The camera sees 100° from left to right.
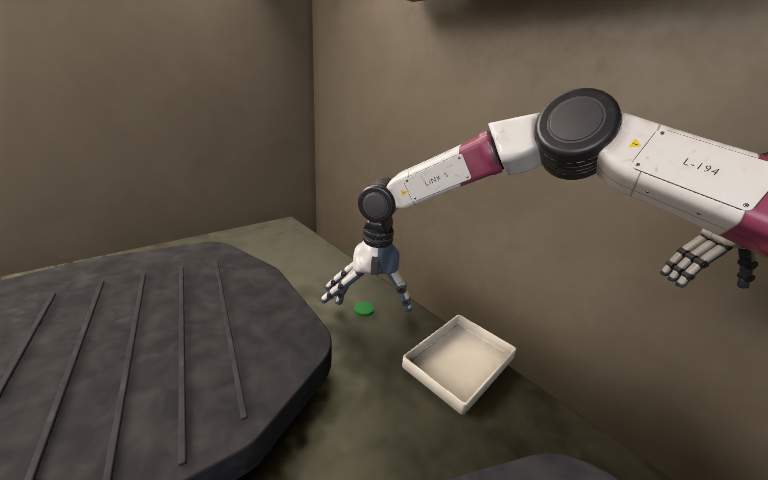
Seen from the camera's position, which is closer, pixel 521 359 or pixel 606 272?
pixel 606 272

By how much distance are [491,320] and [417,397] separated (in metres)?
0.990

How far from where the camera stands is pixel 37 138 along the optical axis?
132.5 cm

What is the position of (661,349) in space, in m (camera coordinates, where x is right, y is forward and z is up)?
(0.832, 0.963, -0.328)

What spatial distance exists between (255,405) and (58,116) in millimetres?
1668

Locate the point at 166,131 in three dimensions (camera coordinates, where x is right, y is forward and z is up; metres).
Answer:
(-1.085, 1.602, 0.541)

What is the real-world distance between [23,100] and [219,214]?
88.3cm

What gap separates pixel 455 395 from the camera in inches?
20.57

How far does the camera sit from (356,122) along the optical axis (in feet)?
5.846

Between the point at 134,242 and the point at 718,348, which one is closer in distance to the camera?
the point at 718,348

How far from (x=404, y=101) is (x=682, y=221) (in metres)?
1.113

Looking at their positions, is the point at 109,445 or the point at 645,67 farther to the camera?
the point at 645,67

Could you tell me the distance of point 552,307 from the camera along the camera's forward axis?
1.187 metres

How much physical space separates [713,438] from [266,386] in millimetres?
1256

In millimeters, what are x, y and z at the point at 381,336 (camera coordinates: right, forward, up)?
(-5, 638, -192)

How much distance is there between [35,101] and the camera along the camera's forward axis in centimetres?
128.5

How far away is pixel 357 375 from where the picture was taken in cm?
54.9

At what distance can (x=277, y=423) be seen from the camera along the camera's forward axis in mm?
426

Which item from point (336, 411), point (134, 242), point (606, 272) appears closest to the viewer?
point (336, 411)

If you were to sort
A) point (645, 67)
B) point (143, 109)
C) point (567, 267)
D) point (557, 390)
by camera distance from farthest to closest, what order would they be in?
point (143, 109) > point (557, 390) > point (567, 267) > point (645, 67)

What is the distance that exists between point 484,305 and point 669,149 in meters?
1.132

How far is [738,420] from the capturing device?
0.870m

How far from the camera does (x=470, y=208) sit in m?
1.354
